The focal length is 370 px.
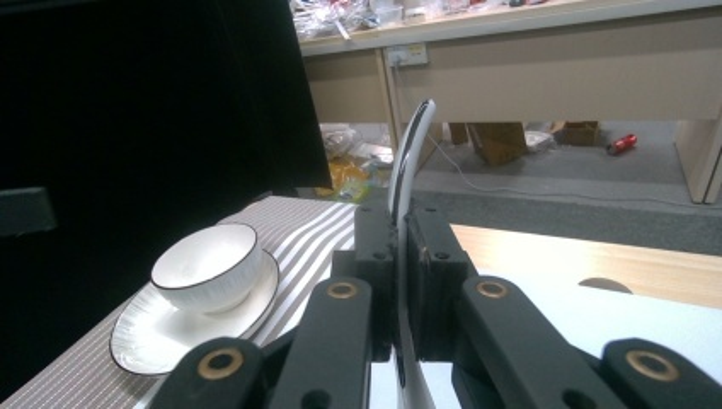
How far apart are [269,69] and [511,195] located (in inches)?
45.55

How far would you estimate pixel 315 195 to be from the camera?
1.937 m

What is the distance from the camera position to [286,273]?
17.97 inches

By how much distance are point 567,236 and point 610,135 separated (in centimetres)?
90.9

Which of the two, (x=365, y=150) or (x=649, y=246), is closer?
(x=649, y=246)

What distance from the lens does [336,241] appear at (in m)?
0.492

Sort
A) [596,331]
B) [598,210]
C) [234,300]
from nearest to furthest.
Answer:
[596,331]
[234,300]
[598,210]

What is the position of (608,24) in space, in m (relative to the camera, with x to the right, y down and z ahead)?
(0.815, -0.595, 1.208)

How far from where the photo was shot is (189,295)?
357 mm

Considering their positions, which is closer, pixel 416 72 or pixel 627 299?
pixel 627 299

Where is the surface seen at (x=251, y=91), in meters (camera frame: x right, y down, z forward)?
(-0.429, -0.445, 1.439)

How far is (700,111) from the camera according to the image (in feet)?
4.098

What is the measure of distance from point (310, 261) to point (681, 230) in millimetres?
1437

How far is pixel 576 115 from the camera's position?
4.676 feet

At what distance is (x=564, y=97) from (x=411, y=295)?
1.590 metres

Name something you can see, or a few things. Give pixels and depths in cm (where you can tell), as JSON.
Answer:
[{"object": "black-rimmed white bowl", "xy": [206, 264], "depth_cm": 43.9}, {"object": "white ceramic spoon", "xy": [411, 149]}]

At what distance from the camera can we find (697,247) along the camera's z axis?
120.0 centimetres

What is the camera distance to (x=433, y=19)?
1489mm
